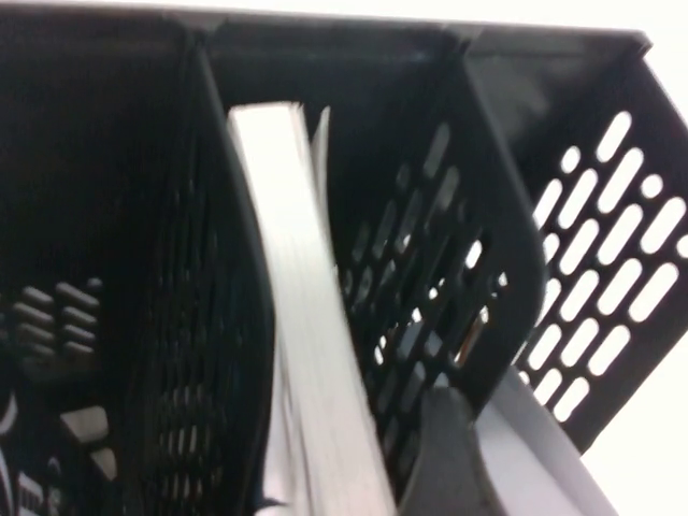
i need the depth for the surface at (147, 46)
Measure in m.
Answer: 0.163
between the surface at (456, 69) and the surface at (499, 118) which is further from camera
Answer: surface at (499, 118)
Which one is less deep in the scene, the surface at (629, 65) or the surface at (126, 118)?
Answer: surface at (126, 118)
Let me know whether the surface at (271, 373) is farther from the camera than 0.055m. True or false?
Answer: True
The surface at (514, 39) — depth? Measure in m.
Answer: 0.209
